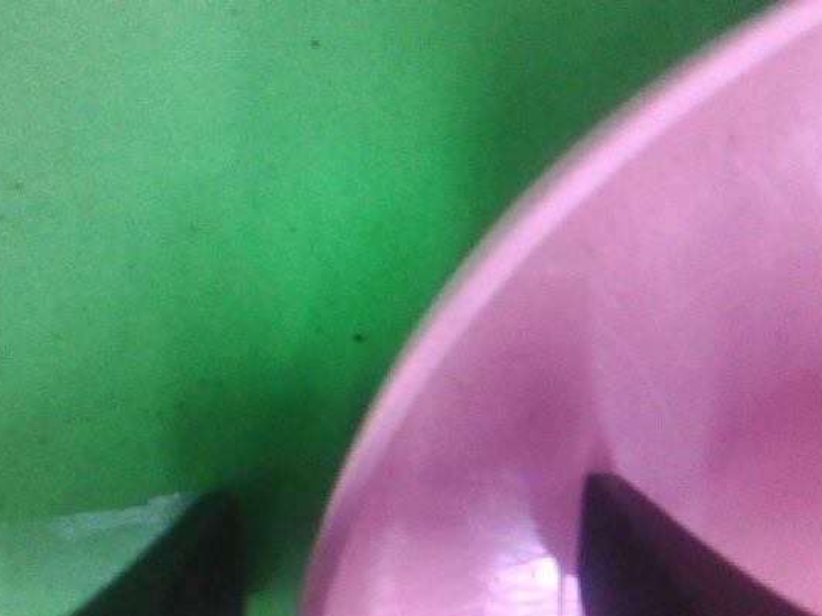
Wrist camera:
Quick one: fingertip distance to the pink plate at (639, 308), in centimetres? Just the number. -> 5.1
